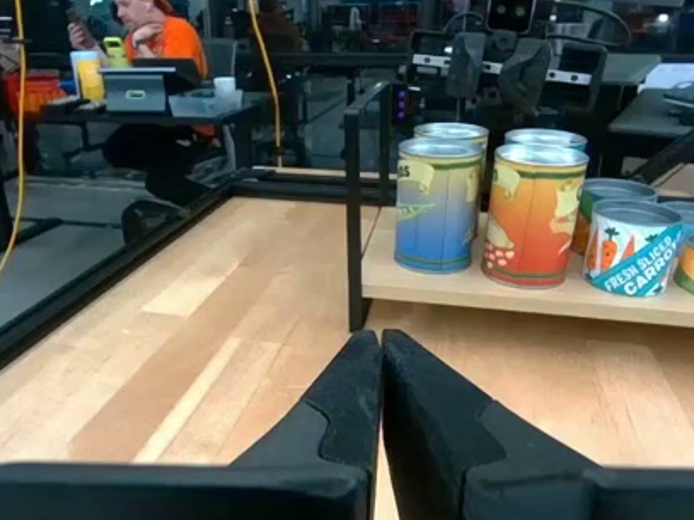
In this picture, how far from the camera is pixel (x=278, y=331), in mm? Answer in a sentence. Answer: Pixel (x=278, y=331) lies at roughly 463 millimeters from the camera.
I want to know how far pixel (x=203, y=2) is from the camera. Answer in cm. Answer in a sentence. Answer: From where the picture was taken, pixel (x=203, y=2) is about 321.5 centimeters away.
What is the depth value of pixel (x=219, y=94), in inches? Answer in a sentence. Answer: The z-distance from the camera to pixel (x=219, y=94) is 85.8 inches.
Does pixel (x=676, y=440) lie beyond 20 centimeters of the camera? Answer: yes
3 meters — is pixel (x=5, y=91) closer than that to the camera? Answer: yes
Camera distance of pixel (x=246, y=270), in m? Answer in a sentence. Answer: Pixel (x=246, y=270) has a depth from the camera of 0.573 meters.
